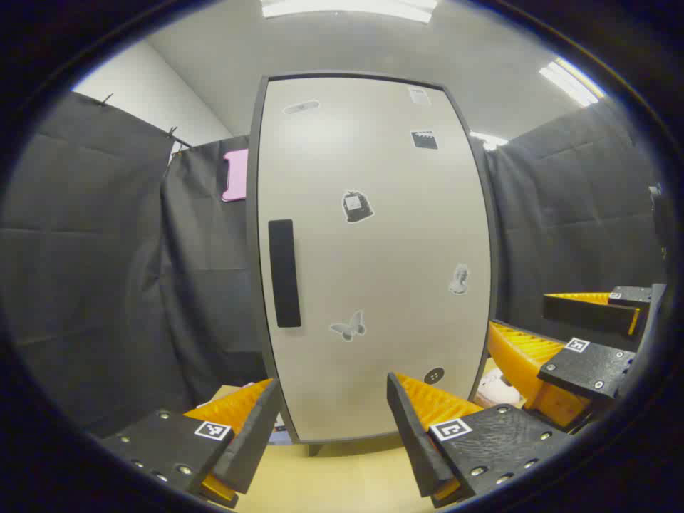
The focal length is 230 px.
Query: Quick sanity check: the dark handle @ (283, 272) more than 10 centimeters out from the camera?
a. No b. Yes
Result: b
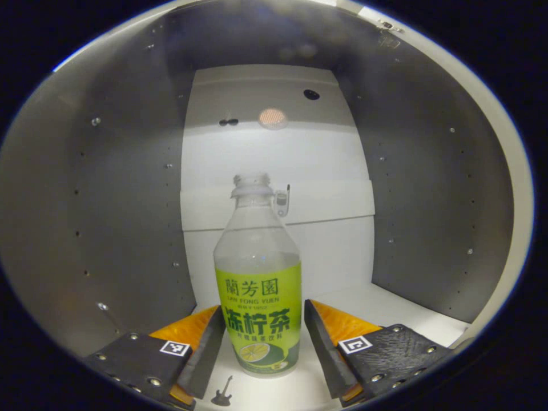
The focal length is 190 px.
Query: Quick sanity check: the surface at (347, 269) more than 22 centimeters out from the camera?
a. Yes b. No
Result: a
